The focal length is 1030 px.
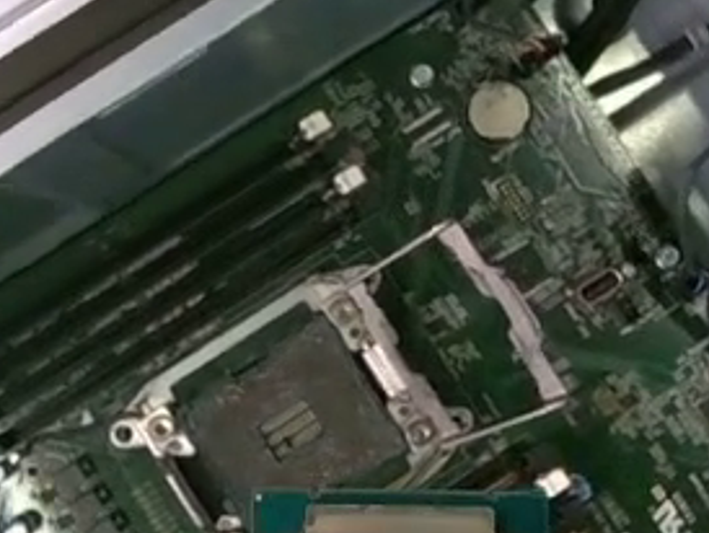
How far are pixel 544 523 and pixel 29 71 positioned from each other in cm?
12.0

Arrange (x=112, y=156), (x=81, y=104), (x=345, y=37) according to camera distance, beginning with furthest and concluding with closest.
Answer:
(x=345, y=37) > (x=112, y=156) > (x=81, y=104)

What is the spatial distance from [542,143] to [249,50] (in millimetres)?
122

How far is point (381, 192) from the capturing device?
33.9 cm

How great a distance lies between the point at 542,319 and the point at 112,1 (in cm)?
19.8

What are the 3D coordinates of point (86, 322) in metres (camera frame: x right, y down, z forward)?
(-0.088, 0.018, 0.335)

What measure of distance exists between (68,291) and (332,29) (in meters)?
0.124

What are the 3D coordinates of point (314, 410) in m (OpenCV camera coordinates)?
(-0.013, 0.046, 0.336)

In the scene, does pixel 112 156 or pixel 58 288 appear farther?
pixel 58 288

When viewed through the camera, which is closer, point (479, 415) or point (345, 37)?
point (345, 37)

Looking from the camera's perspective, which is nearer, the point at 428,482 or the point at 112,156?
the point at 112,156

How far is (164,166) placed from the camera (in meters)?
0.329

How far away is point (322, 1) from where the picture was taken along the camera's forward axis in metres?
0.256

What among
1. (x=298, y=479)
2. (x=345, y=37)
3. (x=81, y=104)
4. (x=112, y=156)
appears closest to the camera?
(x=81, y=104)

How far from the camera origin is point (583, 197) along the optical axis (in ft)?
1.121

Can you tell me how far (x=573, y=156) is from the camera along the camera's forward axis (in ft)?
1.122

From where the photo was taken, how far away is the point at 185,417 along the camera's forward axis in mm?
334

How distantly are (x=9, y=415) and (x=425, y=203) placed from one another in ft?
0.502

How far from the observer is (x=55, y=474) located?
330 mm

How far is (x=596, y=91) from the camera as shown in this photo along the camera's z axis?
13.94 inches

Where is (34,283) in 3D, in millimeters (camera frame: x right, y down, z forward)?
(-105, 5, 335)

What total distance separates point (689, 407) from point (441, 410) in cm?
8.4

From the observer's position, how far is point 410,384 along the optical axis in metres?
0.331
